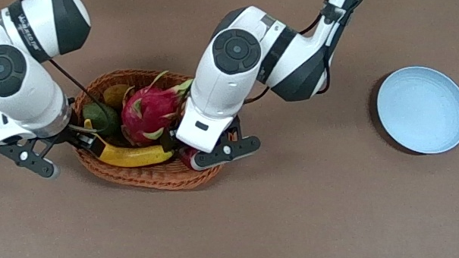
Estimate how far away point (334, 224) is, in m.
1.029
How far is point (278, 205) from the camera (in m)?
1.044
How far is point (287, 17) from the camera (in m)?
1.201
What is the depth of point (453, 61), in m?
1.153
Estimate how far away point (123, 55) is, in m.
1.170
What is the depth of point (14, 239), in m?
1.032
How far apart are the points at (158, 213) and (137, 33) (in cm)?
42.0
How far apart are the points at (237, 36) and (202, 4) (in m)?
0.528
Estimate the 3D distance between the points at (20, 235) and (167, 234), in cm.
30.3
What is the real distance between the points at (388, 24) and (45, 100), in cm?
86.6
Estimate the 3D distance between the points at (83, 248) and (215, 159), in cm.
38.3
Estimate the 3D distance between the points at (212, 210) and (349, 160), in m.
0.316
